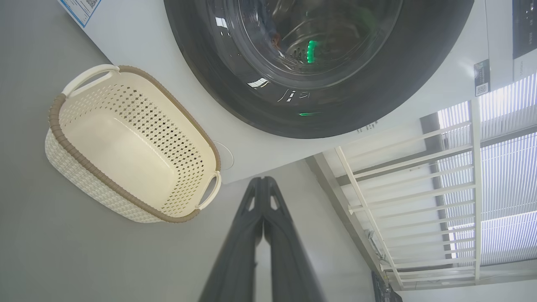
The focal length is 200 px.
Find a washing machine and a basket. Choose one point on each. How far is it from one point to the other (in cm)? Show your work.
Washing machine: pixel (138, 37), depth ≈ 40.6 cm
Basket: pixel (138, 109), depth ≈ 44.6 cm
Offset across the image ≈ 14.3 cm
Depth offset = 44.6 − 40.6 = 4.0 cm
Distance = √(offset across the image² + depth offset²) = √(14.3² + 4.0²) = 14.8 cm
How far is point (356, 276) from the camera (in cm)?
155.6
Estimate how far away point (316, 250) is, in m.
1.110
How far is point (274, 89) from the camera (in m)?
0.402
